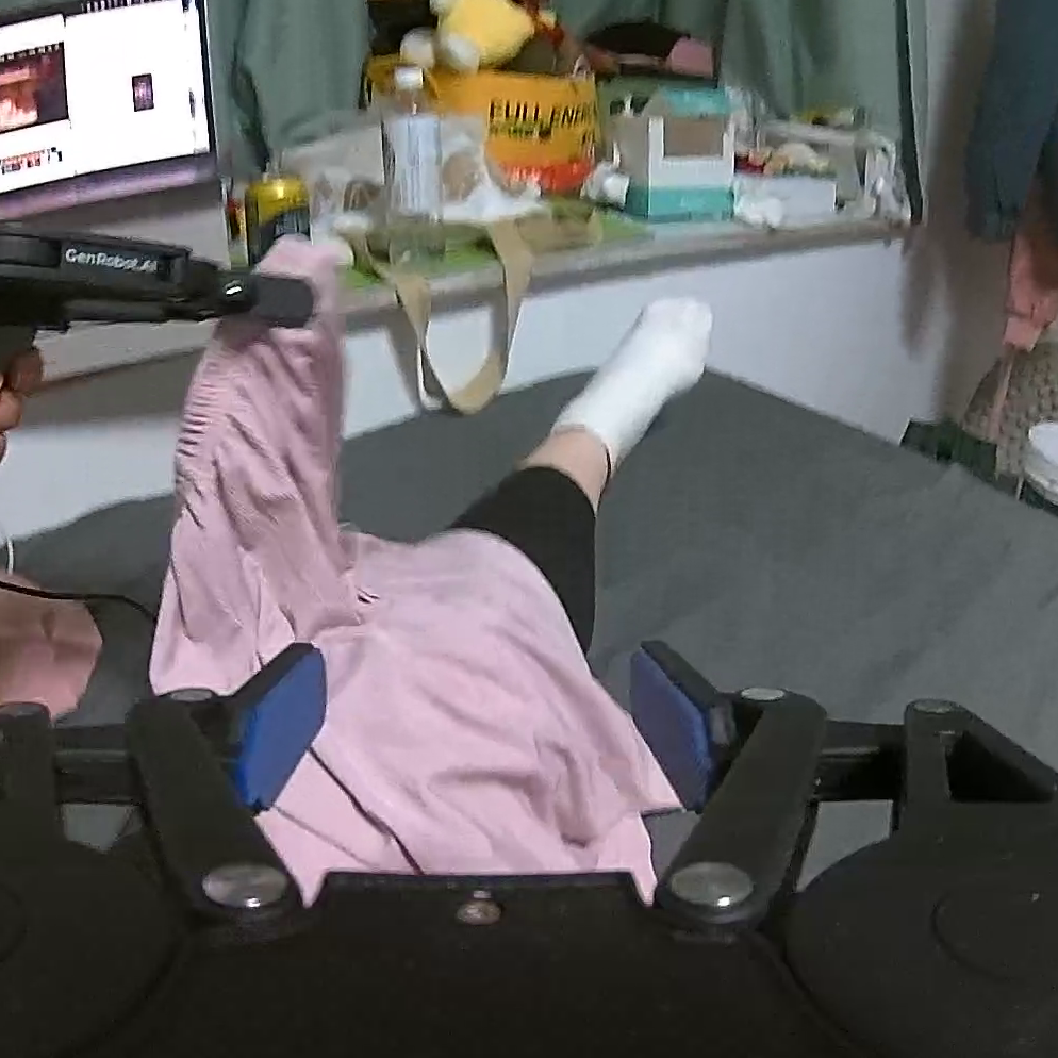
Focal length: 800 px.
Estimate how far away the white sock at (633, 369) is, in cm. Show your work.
Real span ≈ 6.8 cm
Edge pixels: (613, 353), (670, 398)
Span in the image = √((670 - 613)² + (398 - 353)²) = 73 px
Depth = focal length · real span / span in the image = 800 · 6.8 / 73 = 74.5 cm
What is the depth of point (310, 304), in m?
0.287
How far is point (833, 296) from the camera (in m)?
1.253
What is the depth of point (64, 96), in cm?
63.6
